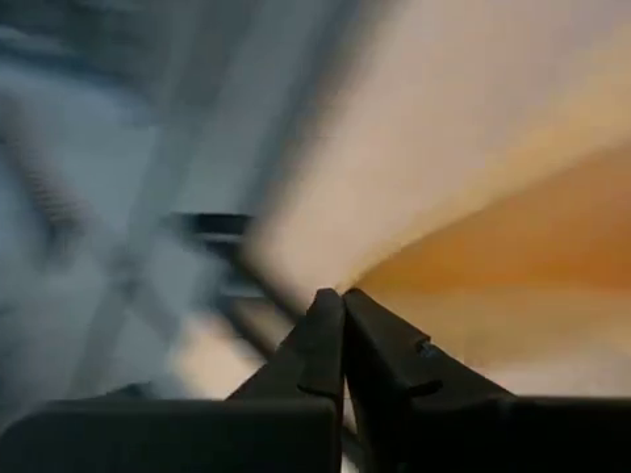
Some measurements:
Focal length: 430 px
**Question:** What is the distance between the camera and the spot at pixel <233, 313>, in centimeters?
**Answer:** It's 43.5 centimeters away.

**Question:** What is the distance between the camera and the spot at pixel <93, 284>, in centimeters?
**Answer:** It's 219.7 centimeters away.

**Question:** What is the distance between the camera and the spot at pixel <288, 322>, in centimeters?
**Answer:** It's 40.3 centimeters away.

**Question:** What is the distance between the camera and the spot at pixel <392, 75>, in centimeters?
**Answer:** It's 35.1 centimeters away.

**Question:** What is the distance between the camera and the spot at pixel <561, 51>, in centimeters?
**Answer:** It's 28.7 centimeters away.

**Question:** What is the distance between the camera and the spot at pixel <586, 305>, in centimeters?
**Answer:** It's 28.5 centimeters away.

